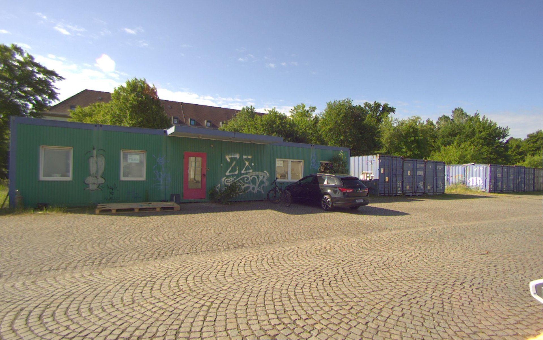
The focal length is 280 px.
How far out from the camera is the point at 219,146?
12926 millimetres

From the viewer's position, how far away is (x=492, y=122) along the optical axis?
60289 mm

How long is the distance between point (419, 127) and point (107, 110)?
54.1 meters

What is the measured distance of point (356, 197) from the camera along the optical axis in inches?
422

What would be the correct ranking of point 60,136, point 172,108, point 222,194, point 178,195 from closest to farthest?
point 60,136
point 178,195
point 222,194
point 172,108

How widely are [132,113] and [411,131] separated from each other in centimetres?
4802

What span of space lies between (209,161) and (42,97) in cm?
2962

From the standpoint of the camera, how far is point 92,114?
42.7 meters

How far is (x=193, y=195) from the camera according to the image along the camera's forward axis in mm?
12359

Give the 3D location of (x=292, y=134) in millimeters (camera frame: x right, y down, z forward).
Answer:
(2391, -4576, 35462)

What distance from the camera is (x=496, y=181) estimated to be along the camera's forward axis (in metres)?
26.6

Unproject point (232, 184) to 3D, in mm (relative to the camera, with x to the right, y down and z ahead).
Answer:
(-1826, 516, 12222)

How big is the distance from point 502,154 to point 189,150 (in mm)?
78347

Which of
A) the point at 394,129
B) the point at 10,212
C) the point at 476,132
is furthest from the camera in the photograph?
the point at 476,132

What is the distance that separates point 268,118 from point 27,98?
26916 mm

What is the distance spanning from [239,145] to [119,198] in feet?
18.3

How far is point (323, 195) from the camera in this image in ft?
36.7

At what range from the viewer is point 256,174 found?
1401 centimetres

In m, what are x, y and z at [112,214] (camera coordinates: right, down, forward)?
(-5.21, 1.30, 8.97)

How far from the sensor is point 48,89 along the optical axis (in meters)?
30.4

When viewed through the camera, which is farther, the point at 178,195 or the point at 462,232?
the point at 178,195

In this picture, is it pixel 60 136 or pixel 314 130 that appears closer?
pixel 60 136
